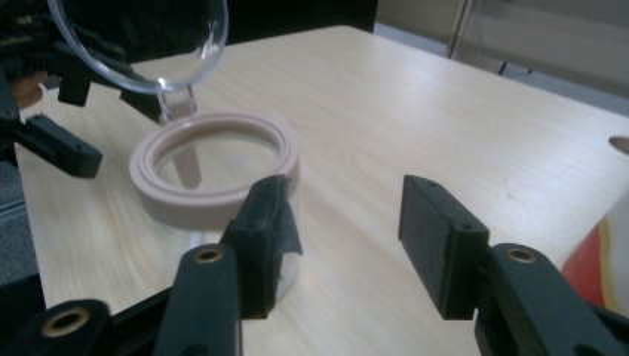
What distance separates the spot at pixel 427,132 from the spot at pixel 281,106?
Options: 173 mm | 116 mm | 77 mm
173 mm
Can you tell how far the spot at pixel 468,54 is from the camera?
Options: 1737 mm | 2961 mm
1737 mm
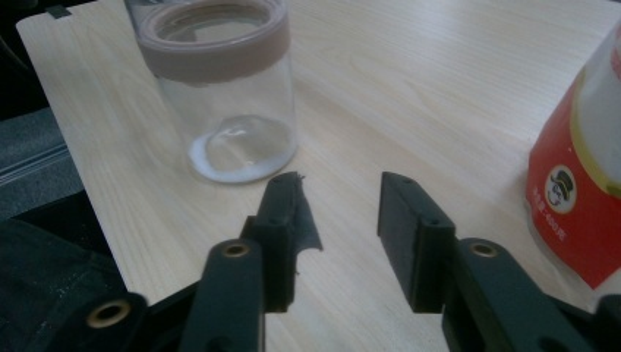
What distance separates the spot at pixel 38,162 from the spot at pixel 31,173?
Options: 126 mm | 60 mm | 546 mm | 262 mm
60 mm
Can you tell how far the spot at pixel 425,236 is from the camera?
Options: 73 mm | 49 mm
73 mm
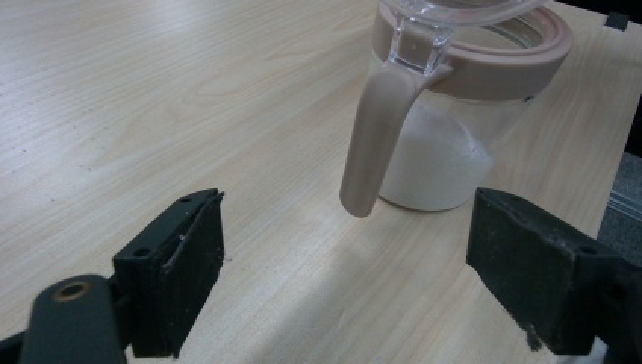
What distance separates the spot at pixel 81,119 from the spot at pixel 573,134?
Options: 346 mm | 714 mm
346 mm
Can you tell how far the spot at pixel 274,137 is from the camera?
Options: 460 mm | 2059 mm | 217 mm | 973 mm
217 mm
